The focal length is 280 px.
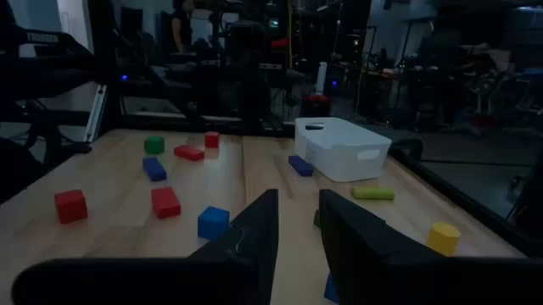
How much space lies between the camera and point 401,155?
0.69 m

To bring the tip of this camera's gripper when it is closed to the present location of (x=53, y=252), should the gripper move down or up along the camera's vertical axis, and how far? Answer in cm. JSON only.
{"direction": "down", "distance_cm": 9.2}

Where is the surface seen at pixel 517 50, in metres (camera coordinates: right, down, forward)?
(3.729, -1.582, 4.180)

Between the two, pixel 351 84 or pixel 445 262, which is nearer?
pixel 445 262

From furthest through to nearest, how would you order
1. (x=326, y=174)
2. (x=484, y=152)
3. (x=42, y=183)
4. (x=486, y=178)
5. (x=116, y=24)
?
1. (x=484, y=152)
2. (x=486, y=178)
3. (x=116, y=24)
4. (x=326, y=174)
5. (x=42, y=183)

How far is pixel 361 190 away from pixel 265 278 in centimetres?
44.9

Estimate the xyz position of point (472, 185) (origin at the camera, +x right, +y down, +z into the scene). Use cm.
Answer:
(195.7, 30.9, 269.9)

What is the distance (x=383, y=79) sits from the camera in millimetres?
4676

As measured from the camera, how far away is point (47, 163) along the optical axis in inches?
19.46

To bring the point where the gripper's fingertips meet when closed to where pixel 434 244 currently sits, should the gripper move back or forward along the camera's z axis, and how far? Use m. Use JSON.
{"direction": "forward", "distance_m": 0.207}

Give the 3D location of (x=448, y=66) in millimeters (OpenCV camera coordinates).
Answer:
(2752, -1378, 4314)

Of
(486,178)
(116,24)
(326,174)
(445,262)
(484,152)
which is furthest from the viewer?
(484,152)

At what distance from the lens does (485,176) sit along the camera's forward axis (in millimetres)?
2948

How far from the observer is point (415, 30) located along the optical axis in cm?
444.0

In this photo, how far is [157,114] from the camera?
2.613ft

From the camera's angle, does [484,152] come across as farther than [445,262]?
Yes

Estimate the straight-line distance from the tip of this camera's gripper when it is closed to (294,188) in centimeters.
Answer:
39.5

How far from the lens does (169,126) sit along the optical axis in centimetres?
73.7

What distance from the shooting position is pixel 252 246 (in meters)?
0.06

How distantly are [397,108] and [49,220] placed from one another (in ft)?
16.37

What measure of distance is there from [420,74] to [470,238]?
185.82 inches

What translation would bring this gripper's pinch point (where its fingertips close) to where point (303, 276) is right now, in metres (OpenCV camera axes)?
(0.023, 0.119, 0.199)

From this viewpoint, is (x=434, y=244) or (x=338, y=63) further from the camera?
(x=338, y=63)

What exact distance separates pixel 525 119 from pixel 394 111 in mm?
1912

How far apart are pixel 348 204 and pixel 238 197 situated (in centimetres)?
37.5

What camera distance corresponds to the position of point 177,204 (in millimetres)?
390

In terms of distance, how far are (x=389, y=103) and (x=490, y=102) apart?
1.55 metres
